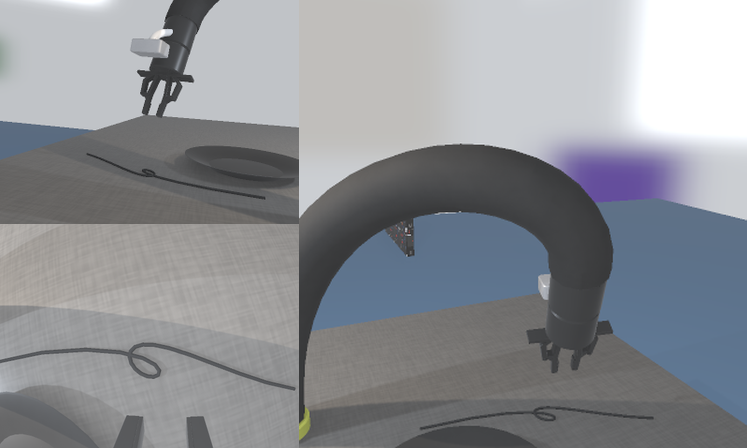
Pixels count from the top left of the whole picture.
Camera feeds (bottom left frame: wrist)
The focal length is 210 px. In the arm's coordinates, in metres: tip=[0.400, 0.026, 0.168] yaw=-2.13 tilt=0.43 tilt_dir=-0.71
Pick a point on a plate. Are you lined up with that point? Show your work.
Plate: at (22, 445)
Where the gripper would land: (162, 395)
Gap right in the picture ≈ -0.172 m
Gap up in the picture ≈ -0.071 m
Picture right, in the arm's axes = (cos(yaw), sin(yaw)) = (cos(-2.13), sin(-2.13)) = (-0.531, -0.848)
Picture up, in the arm's axes = (-sin(yaw), cos(yaw)) = (0.848, -0.531)
Move = gap right × picture right + gap up × picture up = -0.172 × (-0.531, -0.848) + (-0.071) × (0.848, -0.531) = (0.031, 0.184) m
Target = tip + move = (0.400, 0.026) + (0.031, 0.184) = (0.431, 0.210) m
Length of the move = √(0.031² + 0.184²) = 0.187 m
Lined up (within 0.02 m)? 0.187 ≥ 0.02, so no
